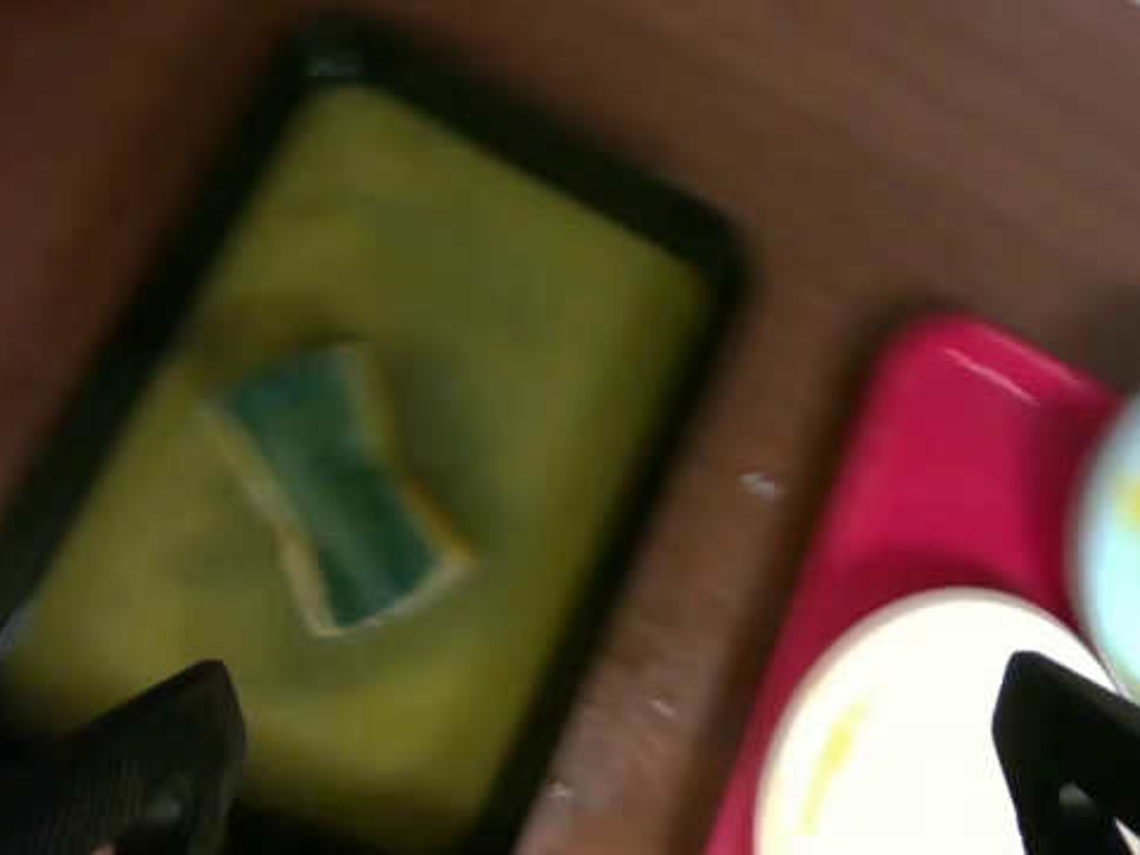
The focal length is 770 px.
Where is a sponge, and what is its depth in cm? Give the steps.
Location: (371, 547)
Opposite edges: (276, 363), (402, 614)
Size in pixels = sqrt((402 - 276)^2 + (614 - 363)^2) = 281 px
Actual size: about 10.1 cm
Distance = focal length * actual size / size in pixels = 770 * 10.1 / 281 = 27.7 cm
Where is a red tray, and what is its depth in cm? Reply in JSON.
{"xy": [979, 423], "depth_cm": 36.0}
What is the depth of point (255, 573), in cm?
27.3
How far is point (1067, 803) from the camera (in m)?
0.085
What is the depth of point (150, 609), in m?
0.263
